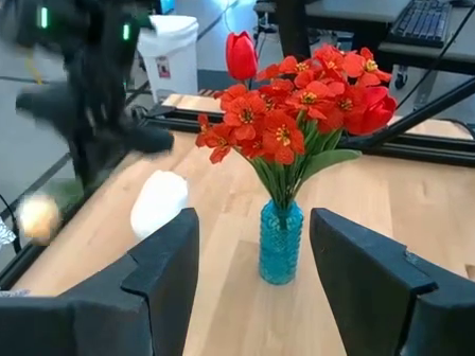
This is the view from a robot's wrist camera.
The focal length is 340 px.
Relative to the end effector, the blue vase falls on the right.
Measured at the fingertips, my distance to the broad green leaf near 333,156 is 23.5 cm.
Going by the hand-eye camera, the hand must shift toward the red flower near 242,55 up.
Only counting the approach direction, the red flower near 242,55 is forward of the fingertip plane by 25.1 cm.
